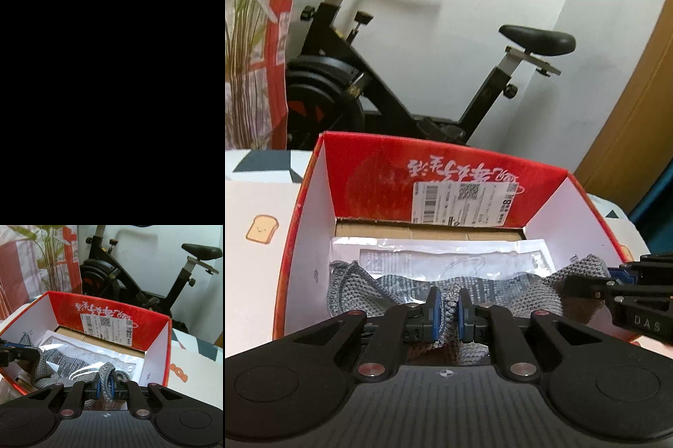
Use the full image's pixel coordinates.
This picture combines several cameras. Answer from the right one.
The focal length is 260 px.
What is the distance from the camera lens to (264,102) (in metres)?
0.44

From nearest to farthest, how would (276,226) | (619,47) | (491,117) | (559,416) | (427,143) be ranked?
(559,416)
(427,143)
(276,226)
(619,47)
(491,117)

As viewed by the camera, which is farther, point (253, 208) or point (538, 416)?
point (253, 208)

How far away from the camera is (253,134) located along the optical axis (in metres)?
0.45

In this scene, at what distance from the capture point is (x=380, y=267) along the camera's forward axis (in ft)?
0.80

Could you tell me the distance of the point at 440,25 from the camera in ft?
2.57

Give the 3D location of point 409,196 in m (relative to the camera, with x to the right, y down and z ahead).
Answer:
(-0.046, -0.032, 0.290)

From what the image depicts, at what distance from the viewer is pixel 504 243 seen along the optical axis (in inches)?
11.99

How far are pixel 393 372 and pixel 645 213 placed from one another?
3.340 ft

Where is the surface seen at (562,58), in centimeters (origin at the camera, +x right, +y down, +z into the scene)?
(43.5, -64.1, 77.2)

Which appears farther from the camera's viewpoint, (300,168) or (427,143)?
(300,168)

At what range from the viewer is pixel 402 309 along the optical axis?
9.5cm

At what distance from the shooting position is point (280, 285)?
114 mm

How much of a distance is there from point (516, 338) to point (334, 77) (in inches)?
32.35

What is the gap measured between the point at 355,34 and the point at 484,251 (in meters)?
0.73

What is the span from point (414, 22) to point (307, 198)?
0.96 metres

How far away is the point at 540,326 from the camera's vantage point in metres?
0.08
